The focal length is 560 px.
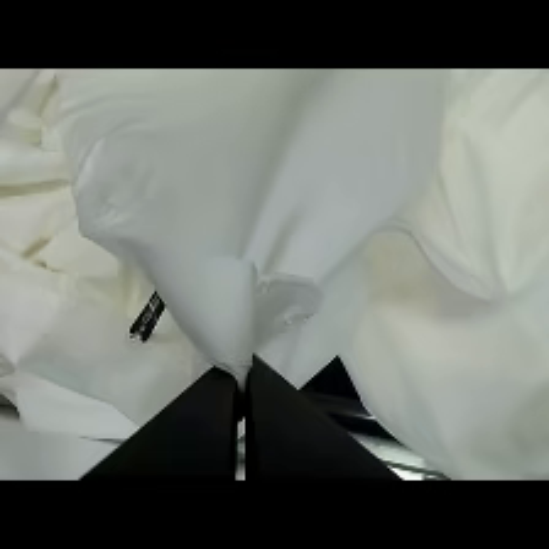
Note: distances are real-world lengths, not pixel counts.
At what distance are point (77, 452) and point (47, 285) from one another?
14.1 cm

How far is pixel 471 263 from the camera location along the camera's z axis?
33.0 centimetres

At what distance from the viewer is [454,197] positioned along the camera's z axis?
12.97 inches

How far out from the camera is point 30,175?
0.43 m

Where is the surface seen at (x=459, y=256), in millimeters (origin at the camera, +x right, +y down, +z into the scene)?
(130, -29, 331)

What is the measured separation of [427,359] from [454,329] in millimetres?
25

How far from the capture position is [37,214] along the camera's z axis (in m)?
0.43

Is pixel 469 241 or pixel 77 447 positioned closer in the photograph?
pixel 469 241

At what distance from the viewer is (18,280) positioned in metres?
0.44

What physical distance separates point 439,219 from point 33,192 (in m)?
0.30

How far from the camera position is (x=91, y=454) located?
1.511 feet

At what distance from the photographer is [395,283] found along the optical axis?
0.35 m

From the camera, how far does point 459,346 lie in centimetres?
34.6

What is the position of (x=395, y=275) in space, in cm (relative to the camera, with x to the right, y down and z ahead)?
(9.8, -1.8, 35.0)

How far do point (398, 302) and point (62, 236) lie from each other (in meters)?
0.25

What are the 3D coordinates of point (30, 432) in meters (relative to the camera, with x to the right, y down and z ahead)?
(-0.176, 0.109, 0.478)

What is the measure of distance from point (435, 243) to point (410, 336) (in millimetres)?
61

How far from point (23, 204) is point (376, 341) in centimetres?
28.3

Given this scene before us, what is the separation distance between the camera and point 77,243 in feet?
1.38
